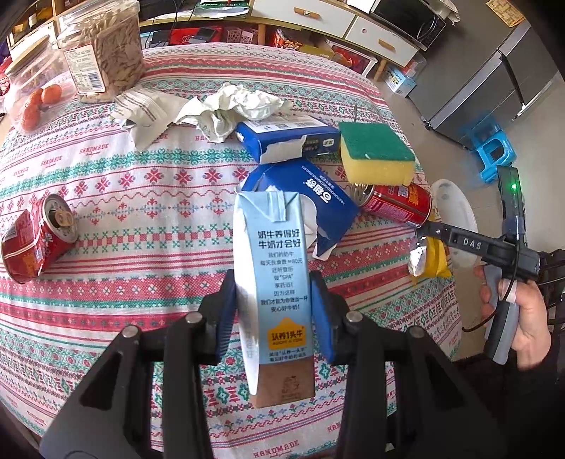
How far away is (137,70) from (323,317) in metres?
0.338

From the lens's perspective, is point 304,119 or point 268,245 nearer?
point 268,245

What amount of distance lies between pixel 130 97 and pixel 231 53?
0.651ft

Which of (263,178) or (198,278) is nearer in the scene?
(198,278)

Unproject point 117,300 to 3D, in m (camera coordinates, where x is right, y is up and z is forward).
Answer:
(-0.122, -0.062, 0.131)

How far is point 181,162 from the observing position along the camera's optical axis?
0.190 metres

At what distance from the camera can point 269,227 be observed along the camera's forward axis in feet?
0.373

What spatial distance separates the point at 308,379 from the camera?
0.312ft

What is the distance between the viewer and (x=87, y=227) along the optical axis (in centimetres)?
14.1

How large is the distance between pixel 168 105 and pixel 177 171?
8.0 cm

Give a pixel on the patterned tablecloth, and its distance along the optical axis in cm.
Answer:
[141, 177], 17.0 cm

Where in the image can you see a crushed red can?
(31, 240)

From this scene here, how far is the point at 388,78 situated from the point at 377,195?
4.888ft

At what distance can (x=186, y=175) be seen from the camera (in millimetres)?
188

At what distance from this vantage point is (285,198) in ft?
0.394

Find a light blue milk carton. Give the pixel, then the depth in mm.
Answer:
[278,255], 111 mm

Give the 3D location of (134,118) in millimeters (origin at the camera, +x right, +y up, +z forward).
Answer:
(-137, 103, 164)

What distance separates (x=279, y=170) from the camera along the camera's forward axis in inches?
7.59

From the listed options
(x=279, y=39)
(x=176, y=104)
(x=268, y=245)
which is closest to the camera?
(x=268, y=245)

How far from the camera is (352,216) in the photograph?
0.195 m
